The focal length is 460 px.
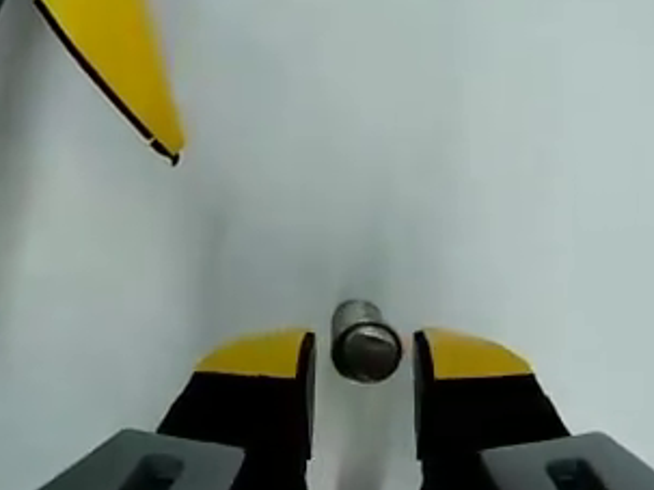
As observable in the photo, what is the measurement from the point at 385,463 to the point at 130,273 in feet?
0.367

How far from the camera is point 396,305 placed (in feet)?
0.507

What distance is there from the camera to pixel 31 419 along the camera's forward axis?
15.1cm

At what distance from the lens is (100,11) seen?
0.070 meters

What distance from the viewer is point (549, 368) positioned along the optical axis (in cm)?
15.3

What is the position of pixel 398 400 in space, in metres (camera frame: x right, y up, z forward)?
(0.024, -0.055, 0.152)

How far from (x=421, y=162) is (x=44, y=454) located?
0.635ft

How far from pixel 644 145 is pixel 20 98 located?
272 millimetres

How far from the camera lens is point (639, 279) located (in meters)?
0.155

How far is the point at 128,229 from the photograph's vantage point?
157 mm

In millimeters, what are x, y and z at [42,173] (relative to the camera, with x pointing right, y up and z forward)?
(-116, 22, 158)

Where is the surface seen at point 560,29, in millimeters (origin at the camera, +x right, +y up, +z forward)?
(101, 89, 162)

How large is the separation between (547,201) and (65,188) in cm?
18.4

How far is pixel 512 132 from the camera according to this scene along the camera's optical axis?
159 millimetres

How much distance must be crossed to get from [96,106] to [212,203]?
0.065 m

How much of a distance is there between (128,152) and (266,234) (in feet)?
0.202

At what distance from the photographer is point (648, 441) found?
0.149 meters

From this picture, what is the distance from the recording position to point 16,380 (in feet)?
0.499
